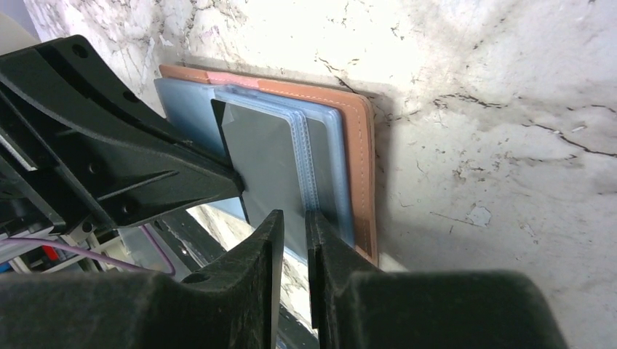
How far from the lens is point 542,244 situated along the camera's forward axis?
0.300 feet

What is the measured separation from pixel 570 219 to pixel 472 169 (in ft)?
0.090

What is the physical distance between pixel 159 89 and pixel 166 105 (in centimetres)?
1.0

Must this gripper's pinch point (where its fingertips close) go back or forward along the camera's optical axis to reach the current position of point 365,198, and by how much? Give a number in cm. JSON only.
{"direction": "back", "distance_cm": 2.6}

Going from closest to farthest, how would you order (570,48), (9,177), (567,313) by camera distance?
(570,48) → (567,313) → (9,177)

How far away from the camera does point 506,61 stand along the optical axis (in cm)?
7.9

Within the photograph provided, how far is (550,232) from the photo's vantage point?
0.291ft

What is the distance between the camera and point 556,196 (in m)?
0.084

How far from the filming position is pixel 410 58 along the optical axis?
3.80 inches

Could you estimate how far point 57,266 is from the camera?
2154 mm

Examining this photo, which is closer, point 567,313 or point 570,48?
point 570,48

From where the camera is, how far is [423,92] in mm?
98

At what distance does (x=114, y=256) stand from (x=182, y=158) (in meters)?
2.648

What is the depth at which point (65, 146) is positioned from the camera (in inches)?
6.32

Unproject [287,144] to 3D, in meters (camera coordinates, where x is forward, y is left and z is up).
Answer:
(0.136, 0.010, 0.014)

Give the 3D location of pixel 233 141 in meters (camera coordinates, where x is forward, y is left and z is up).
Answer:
(0.165, 0.040, 0.018)

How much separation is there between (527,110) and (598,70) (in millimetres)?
15

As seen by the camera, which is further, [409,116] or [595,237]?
[409,116]

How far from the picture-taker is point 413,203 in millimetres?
118

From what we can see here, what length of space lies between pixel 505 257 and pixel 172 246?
0.427 m

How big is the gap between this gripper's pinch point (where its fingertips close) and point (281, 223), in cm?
1.2

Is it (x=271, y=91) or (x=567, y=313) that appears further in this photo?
(x=271, y=91)

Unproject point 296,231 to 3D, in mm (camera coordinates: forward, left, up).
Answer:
(165, 8, -29)

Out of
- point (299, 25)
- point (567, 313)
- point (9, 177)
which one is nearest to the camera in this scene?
point (567, 313)

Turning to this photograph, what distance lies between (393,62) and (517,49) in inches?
1.37

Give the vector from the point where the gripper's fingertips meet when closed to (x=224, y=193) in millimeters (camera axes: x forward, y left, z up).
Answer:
(30, 42, 9)

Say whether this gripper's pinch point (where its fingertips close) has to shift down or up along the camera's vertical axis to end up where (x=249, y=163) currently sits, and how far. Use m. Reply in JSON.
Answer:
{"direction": "up", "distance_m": 0.025}
